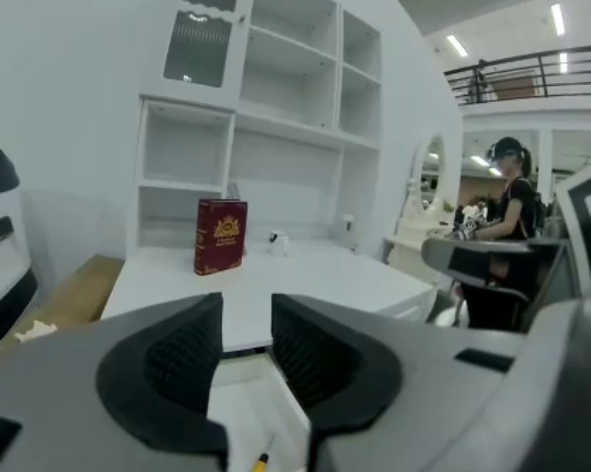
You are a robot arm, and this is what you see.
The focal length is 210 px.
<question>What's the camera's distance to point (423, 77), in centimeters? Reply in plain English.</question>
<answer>Relative to the camera, point (423, 77) sits at a depth of 144.7 cm.</answer>
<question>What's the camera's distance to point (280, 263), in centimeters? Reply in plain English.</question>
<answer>Relative to the camera, point (280, 263) sits at a depth of 82.1 cm.</answer>
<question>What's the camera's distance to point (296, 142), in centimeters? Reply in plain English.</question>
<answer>Relative to the camera, point (296, 142) sits at a depth of 99.0 cm.</answer>
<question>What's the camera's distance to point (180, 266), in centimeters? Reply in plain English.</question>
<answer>Relative to the camera, point (180, 266) sits at a depth of 61.4 cm.</answer>
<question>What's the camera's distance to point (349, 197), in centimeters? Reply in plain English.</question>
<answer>Relative to the camera, point (349, 197) sits at a depth of 114.6 cm.</answer>
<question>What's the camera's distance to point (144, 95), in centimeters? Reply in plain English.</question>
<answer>Relative to the camera, point (144, 95) sits at a depth of 41.2 cm.</answer>
